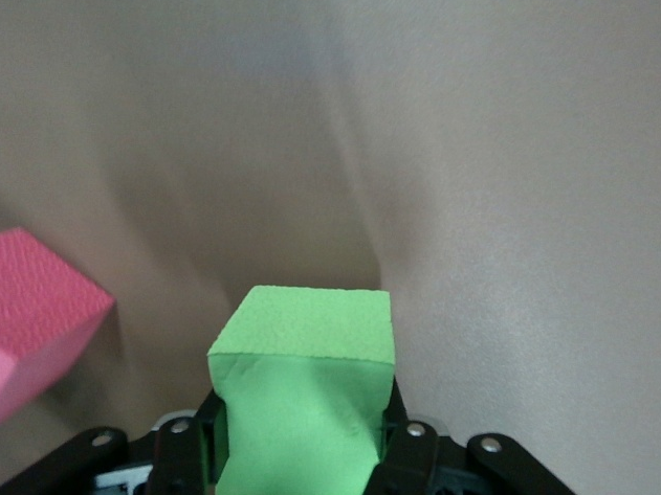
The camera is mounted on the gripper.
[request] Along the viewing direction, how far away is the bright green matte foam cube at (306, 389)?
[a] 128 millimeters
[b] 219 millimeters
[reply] [a]
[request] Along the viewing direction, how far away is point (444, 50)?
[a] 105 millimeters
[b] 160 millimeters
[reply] [b]
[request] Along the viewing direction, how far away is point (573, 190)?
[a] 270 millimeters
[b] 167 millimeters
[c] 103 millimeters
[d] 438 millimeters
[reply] [b]
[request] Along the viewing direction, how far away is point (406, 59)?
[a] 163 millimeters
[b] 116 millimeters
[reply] [a]
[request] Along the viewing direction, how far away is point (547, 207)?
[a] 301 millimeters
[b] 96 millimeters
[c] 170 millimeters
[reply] [c]
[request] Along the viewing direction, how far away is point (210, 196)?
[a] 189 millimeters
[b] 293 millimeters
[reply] [a]
